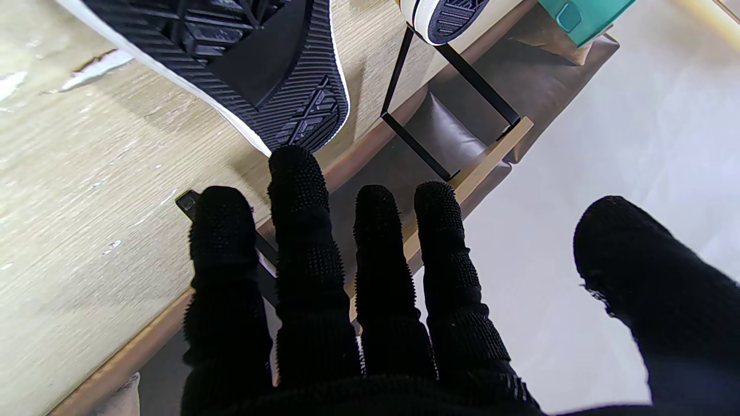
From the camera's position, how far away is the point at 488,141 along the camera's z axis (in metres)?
0.562

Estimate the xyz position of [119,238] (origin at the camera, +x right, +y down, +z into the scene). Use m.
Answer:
(-0.192, 0.025, 0.234)

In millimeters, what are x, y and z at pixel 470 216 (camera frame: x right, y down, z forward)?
(157, 19, 534)

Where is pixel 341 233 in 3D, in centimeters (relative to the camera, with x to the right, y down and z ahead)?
(-5.6, 4.5, 49.8)

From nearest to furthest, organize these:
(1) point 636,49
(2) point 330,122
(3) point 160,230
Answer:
(2) point 330,122 < (3) point 160,230 < (1) point 636,49

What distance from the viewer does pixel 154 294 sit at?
0.371m

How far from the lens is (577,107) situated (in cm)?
59.7

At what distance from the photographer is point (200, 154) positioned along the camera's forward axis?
23.2 centimetres

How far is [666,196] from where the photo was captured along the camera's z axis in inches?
22.69

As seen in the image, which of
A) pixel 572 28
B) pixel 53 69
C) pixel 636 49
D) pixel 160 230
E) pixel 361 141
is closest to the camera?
pixel 53 69

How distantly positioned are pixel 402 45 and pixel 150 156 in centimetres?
27.7

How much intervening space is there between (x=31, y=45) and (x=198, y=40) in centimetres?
6.9

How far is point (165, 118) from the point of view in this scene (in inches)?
7.06

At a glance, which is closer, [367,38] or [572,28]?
[367,38]

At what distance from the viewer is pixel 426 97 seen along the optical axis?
22.20 inches

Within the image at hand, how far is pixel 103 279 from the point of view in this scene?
0.849ft

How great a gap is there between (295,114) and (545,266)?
0.510 m

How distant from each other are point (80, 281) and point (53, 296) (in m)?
0.017

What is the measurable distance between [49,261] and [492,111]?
59.8 centimetres

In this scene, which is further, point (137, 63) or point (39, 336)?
point (39, 336)

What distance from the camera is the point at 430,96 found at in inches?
22.27

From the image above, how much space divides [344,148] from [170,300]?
0.324 metres

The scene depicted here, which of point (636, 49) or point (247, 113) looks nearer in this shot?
point (247, 113)
